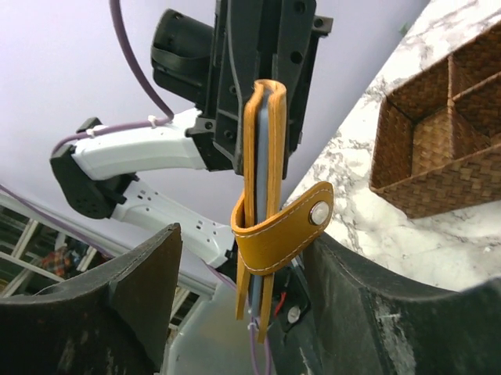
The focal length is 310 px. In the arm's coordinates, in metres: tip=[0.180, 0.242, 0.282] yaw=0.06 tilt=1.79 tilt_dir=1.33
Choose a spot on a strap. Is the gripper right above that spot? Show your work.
Strap: pixel (286, 223)
Going straight down, the gripper lands: below the picture
Offset right in the picture ~ 0.031 m
Offset up in the picture ~ -0.031 m, after correcting for the viewing angle (in raw pixels, the point is above the landing spot)
Picture right, in the arm's axes = (cos(yaw), sin(yaw)) = (cos(0.06), sin(0.06)) = (0.998, 0.060)
Picture up, in the arm's axes = (-sin(yaw), cos(yaw)) = (-0.060, 0.998)
Move = offset right * picture right + offset up * picture up = 0.031 * (0.998, 0.060) + (-0.031) * (-0.060, 0.998) = (0.033, -0.029) m
Target = tip + move = (0.180, 0.242) + (0.033, -0.029) = (0.213, 0.213) m
Distance to move = sqrt(0.033**2 + (-0.029)**2) = 0.044 m
Lined up (within 0.02 m)? 0.044 >= 0.02, so no
